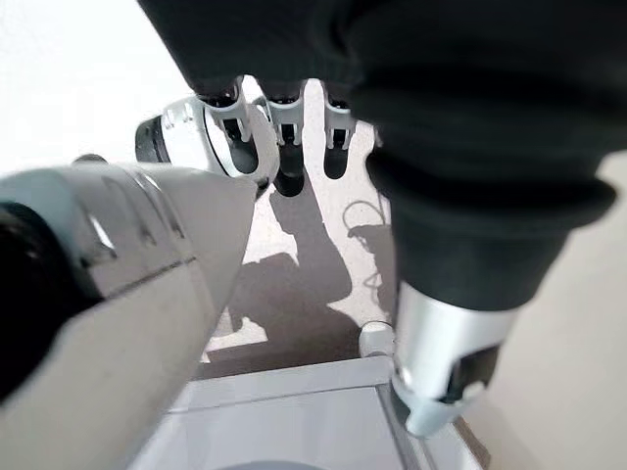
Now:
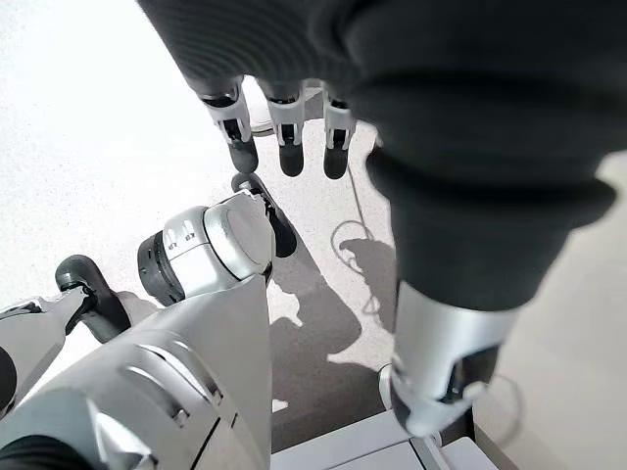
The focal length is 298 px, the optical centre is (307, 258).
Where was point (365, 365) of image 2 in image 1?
[351, 317]
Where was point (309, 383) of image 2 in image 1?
[294, 323]
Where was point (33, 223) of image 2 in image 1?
[54, 116]
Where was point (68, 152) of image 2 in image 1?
[93, 47]
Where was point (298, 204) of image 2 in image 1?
[313, 144]
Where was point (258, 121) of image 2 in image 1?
hidden
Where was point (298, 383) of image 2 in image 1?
[284, 321]
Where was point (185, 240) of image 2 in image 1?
[183, 122]
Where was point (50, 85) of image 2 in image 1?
out of view
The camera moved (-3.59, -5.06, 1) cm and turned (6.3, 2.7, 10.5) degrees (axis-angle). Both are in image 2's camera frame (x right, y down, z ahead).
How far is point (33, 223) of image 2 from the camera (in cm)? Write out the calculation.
Same point in image 1: (54, 116)
Lens distortion: too large to triangulate
Depth by eye ≈ 59.8 cm
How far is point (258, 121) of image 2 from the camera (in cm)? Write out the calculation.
Same point in image 1: hidden, so can't triangulate
Depth by eye ≈ 58.1 cm
